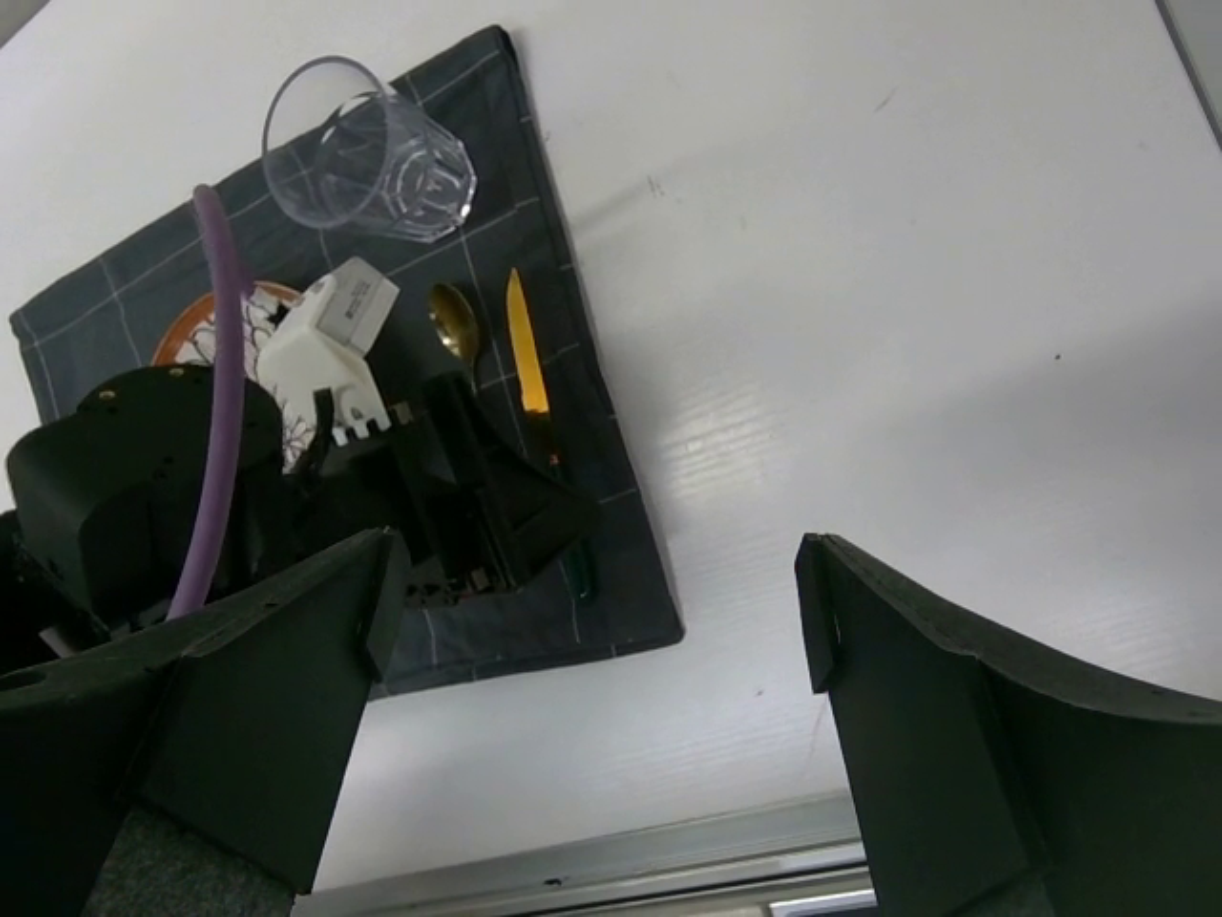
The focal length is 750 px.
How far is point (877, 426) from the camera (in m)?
0.372
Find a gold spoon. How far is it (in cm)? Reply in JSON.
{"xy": [451, 314], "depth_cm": 43.9}
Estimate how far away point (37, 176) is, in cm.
57.9
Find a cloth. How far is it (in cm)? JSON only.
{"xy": [96, 325], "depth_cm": 56.4}
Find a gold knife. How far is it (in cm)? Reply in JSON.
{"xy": [579, 572], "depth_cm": 42.6}
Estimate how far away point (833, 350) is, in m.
0.377
